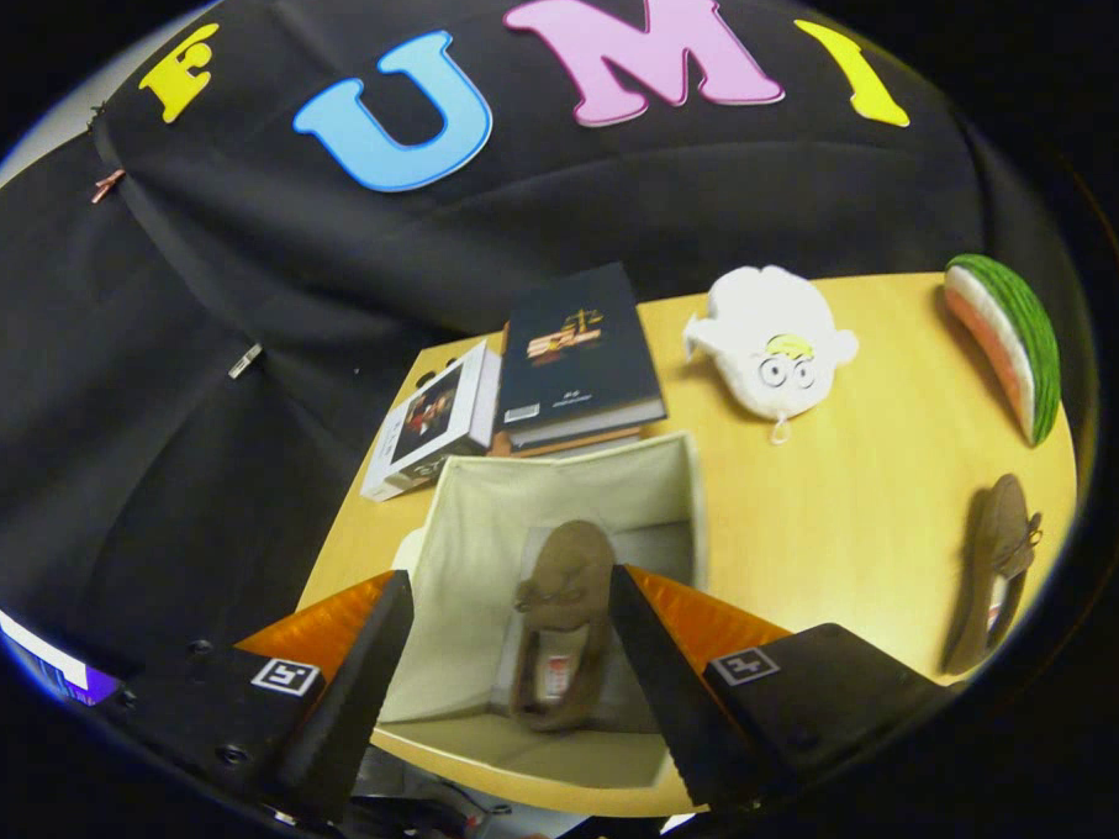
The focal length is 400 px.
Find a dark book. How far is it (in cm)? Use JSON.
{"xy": [576, 348], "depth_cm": 42.1}
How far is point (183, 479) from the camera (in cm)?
65.4
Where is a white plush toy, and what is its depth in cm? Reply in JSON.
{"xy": [772, 343], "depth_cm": 32.8}
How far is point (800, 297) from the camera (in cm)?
33.4
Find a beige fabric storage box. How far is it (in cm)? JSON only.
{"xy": [501, 536], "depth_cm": 34.2}
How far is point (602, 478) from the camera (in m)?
0.29
